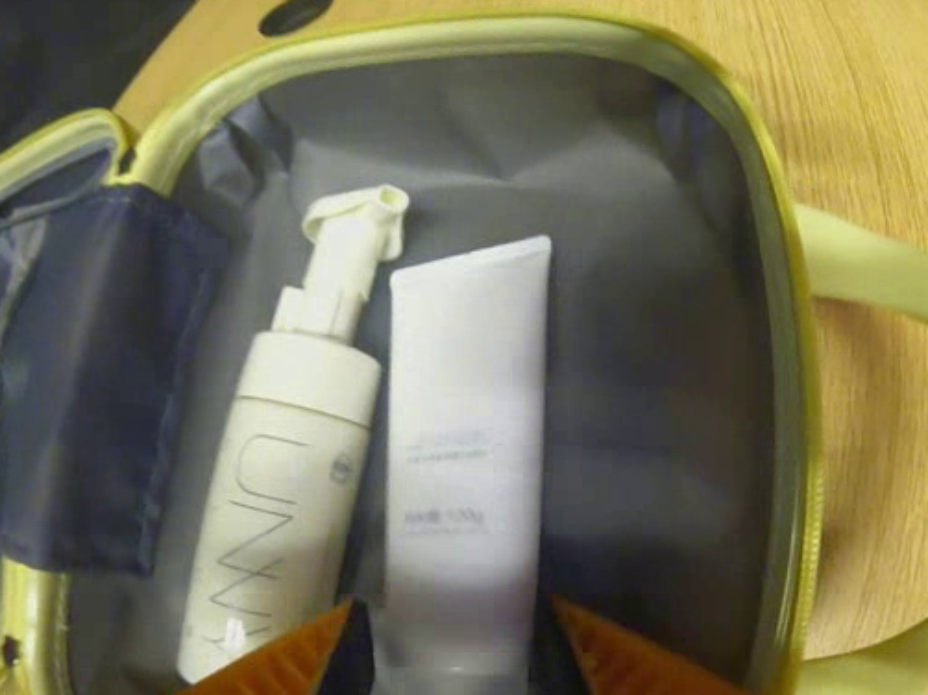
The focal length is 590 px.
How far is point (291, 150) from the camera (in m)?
0.21
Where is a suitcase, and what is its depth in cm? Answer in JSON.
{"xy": [435, 56], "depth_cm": 17.4}
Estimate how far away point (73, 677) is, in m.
0.14
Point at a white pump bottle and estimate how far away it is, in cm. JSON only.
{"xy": [283, 472], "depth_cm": 15.8}
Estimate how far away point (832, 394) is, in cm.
15.8
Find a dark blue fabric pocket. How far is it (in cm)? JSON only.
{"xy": [65, 389], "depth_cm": 15.9}
